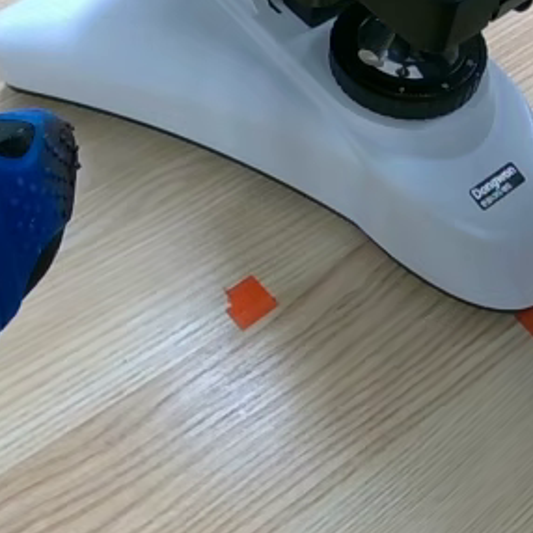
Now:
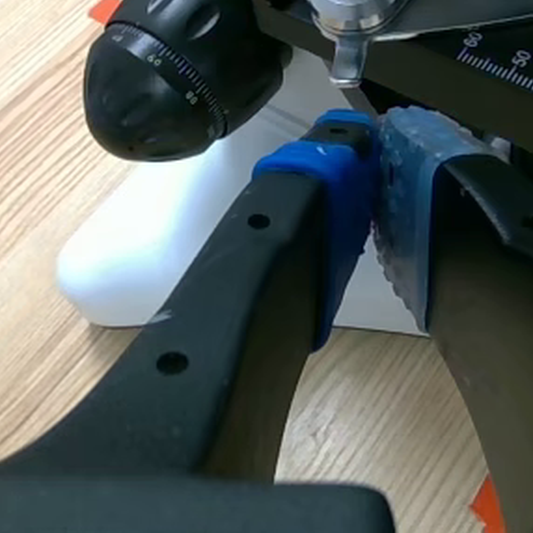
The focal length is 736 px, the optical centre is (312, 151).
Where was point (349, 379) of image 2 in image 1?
[179, 183]
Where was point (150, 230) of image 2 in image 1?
[65, 12]
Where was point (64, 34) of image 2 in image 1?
out of view
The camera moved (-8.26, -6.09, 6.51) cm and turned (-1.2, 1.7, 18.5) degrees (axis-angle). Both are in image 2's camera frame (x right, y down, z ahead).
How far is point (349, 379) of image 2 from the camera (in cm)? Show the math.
In image 1: (179, 183)
Lens distortion: small
Without the rotation = (179, 183) rotated by (1.2, -1.7, -18.5) degrees = (172, 212)
Parallax in x = 172 - 349 = -177 px
Pixels from centre = 172 - 312 = -140 px
Depth = (focal length * move right - pixels from centre * move ahead) / parallax = (736 * (-8.26) - (-140) * 6.51) / (-177) = (-6079.36 - (-911.4)) / (-177) = -5167.96 / (-177) = 29.2 cm
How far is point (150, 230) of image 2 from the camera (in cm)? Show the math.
In image 1: (65, 12)
Lens distortion: small
Without the rotation = (65, 12) rotated by (1.2, -1.7, -18.5) degrees = (6, 85)
Parallax in y = 85 - 230 = -145 px
Pixels from centre = 85 - 151 = -66 px
Depth = (focal length * move down - pixels from centre * move ahead) / parallax = (736 * (-6.09) - (-66) * 6.51) / (-145) = (-4482.24 - (-429.66)) / (-145) = -4052.58 / (-145) = 27.9 cm
